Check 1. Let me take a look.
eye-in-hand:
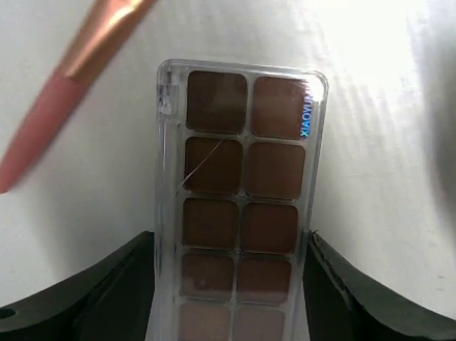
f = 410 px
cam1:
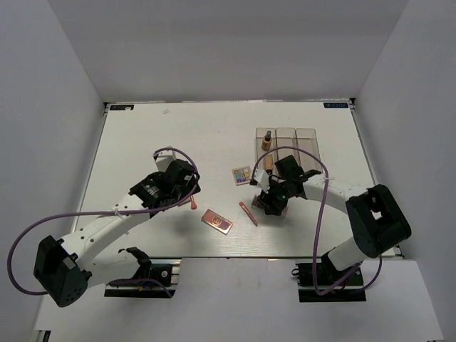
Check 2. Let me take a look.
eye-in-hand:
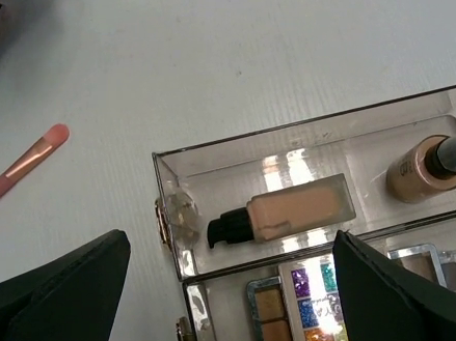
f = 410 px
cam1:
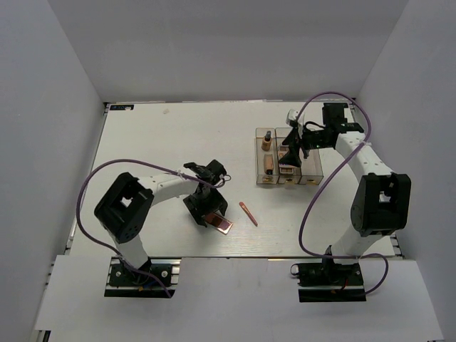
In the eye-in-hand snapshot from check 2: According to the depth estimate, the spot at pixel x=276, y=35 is 33.8 cm from the camera.
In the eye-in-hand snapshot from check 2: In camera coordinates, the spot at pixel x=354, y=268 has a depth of 11.9 cm.
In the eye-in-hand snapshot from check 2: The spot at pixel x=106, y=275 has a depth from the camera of 12.8 cm.
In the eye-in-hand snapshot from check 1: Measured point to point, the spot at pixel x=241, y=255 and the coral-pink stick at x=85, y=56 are 8.3 cm apart.
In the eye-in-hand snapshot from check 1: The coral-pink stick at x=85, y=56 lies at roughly 13.2 cm from the camera.
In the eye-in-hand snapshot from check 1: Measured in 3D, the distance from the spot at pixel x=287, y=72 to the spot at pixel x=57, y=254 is 11.0 cm.
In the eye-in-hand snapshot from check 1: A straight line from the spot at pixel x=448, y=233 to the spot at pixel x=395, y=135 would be 4.2 cm long.
